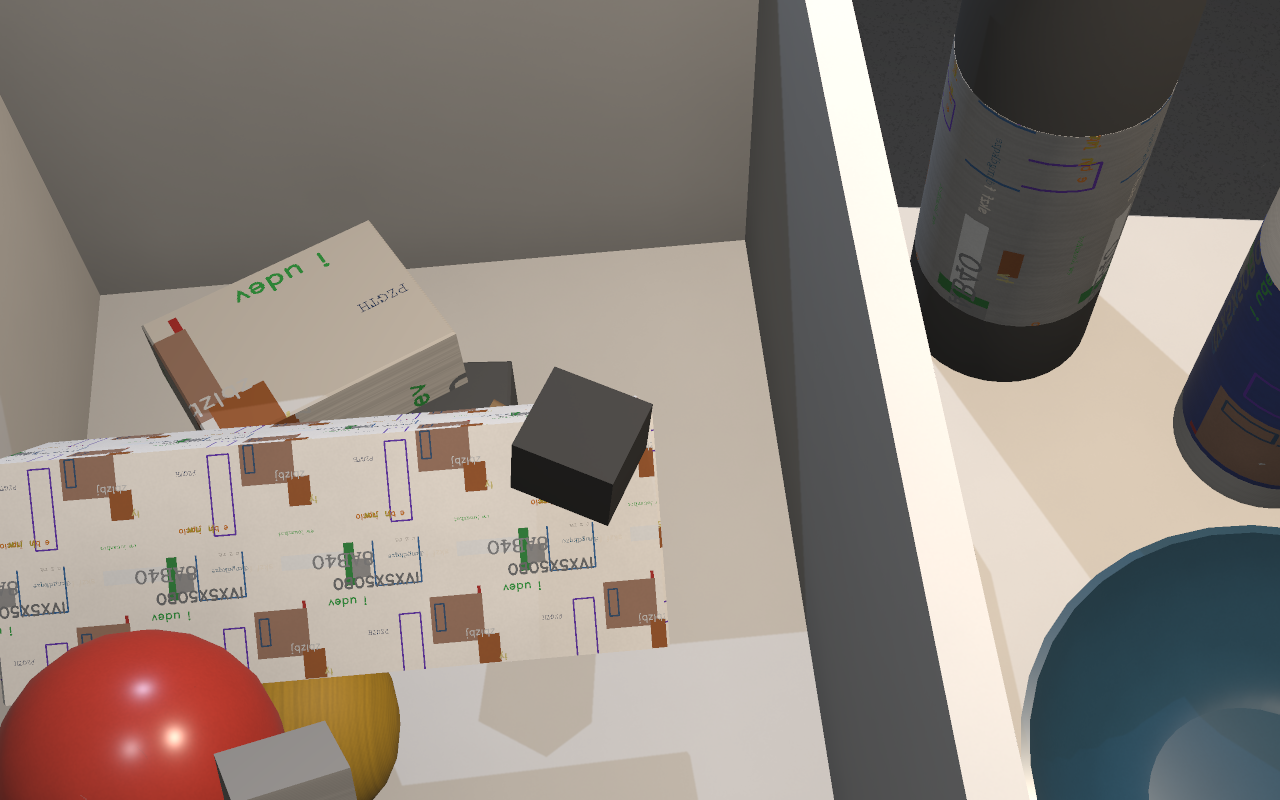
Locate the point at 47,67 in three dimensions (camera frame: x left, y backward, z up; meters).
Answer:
(0.209, -0.593, 0.117)

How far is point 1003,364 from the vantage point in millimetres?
669

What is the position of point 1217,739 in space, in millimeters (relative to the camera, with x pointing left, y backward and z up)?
(-204, -595, -120)

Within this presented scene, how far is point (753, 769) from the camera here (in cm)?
59.3

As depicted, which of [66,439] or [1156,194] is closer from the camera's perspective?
[66,439]

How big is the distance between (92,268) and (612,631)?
0.316 meters

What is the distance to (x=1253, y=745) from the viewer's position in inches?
23.36

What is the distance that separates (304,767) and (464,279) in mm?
331

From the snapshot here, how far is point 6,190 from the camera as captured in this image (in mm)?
600

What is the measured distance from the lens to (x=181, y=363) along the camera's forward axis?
0.597 m

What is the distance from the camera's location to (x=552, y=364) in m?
0.685

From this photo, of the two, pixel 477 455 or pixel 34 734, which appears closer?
pixel 34 734

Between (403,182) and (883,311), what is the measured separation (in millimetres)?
286

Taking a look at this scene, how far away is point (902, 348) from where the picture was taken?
16.78 inches

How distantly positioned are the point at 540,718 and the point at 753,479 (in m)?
0.126

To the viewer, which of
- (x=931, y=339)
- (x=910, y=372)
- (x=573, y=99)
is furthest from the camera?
(x=931, y=339)

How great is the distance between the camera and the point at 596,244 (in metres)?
0.709
